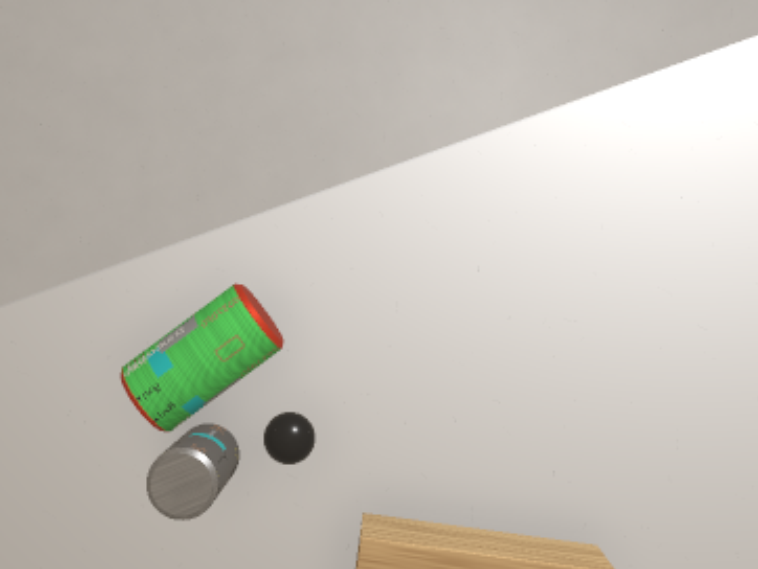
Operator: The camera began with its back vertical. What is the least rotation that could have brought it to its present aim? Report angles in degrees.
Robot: 89
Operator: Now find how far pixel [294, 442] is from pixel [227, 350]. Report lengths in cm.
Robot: 9
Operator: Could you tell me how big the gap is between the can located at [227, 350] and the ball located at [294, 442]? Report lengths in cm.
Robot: 4
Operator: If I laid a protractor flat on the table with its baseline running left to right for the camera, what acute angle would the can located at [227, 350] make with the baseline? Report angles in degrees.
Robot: 37
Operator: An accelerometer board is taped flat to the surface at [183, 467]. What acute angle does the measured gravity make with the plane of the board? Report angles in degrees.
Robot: 90
